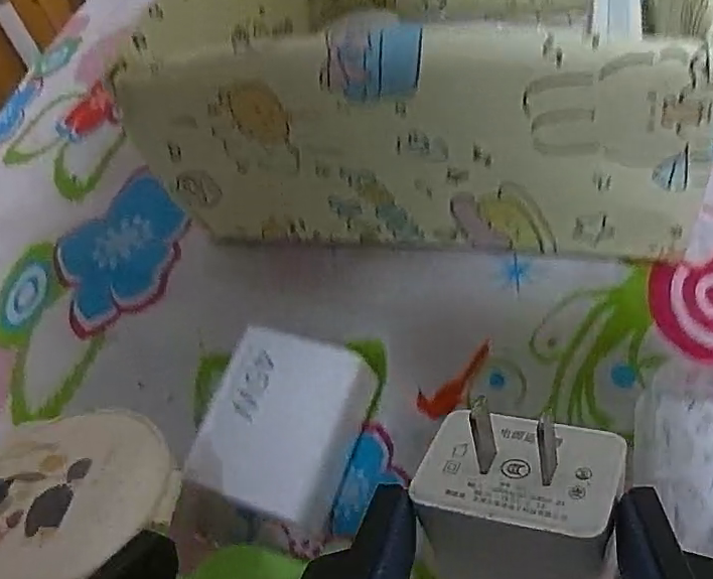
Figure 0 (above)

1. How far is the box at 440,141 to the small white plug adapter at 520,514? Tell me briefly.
Straight line: 112mm.
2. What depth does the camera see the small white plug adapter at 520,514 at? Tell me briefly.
The depth is 105mm.
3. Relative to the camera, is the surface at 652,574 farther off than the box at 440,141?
No.
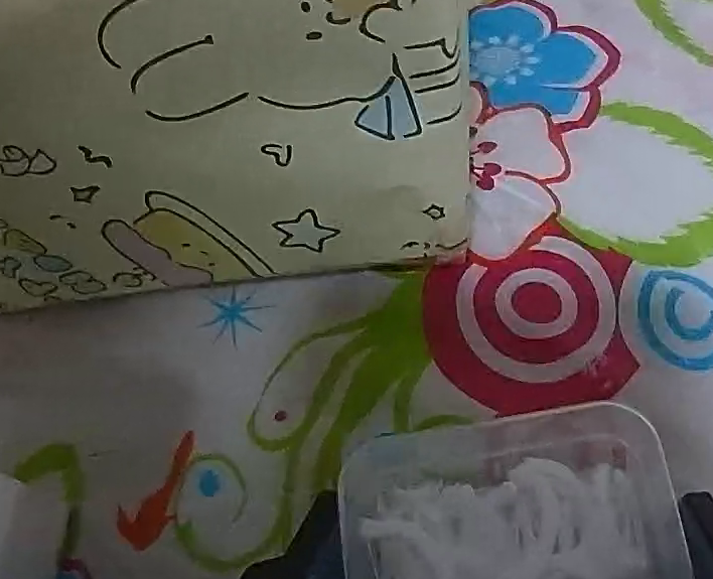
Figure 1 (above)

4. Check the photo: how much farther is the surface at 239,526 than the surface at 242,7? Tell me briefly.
39mm behind.
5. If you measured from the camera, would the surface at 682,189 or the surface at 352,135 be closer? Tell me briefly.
The surface at 352,135 is nearer.
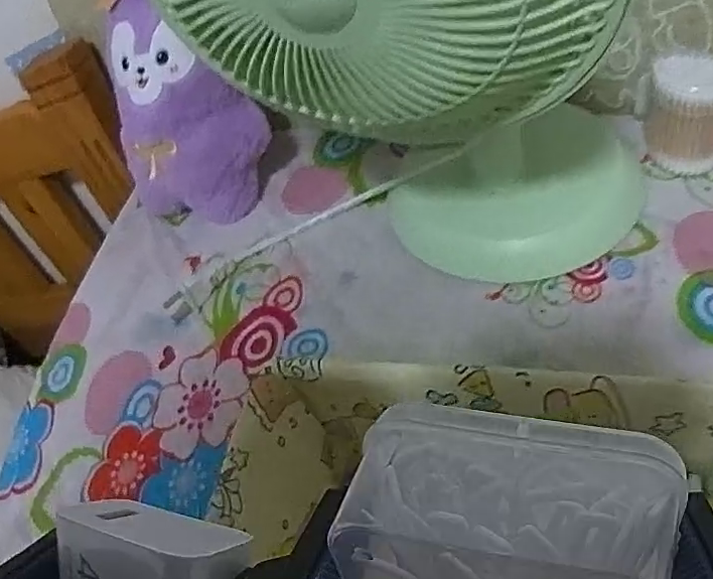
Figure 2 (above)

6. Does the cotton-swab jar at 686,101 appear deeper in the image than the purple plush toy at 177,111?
No.
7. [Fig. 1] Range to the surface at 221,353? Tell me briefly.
Approximately 152mm.
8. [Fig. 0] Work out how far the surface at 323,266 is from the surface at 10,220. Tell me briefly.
223mm
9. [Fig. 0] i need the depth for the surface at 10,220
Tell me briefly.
Looks like 334mm.
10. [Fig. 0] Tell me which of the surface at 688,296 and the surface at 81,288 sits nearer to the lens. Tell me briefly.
The surface at 688,296 sits closer.
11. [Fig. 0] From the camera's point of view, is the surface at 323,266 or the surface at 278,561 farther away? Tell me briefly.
The surface at 323,266, it's more distant.
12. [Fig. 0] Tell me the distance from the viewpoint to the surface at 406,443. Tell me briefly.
It's about 197mm away.
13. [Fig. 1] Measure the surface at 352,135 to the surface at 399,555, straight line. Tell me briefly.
Best guess: 76mm.
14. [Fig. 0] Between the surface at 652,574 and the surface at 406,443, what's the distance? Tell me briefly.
Roughly 122mm in a straight line.
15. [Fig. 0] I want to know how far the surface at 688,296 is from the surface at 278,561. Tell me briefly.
It comes to 167mm.
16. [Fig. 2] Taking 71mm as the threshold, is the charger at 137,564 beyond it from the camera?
Yes.
